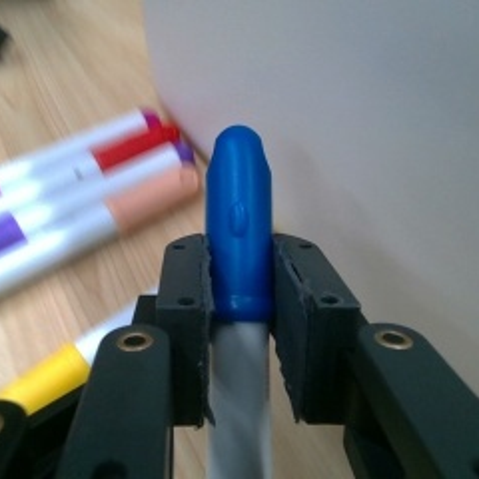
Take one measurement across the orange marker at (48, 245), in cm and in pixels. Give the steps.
Actual size ≈ 1.4 cm
Edge pixels: (43, 234), (58, 265)
Apparent size = √((58 − 43)² + (265 − 234)²) = 34 px
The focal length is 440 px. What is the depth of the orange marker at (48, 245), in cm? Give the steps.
Depth = focal length × actual size ÷ apparent size = 440 × 1.4 ÷ 34 = 18.1 cm
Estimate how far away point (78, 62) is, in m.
0.284
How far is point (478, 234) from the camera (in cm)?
9.8
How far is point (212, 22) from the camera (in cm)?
14.9
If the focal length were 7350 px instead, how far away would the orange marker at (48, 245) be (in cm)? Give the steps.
Depth = focal length × actual size ÷ apparent size = 7350 × 1.4 ÷ 34 = 302.6 cm
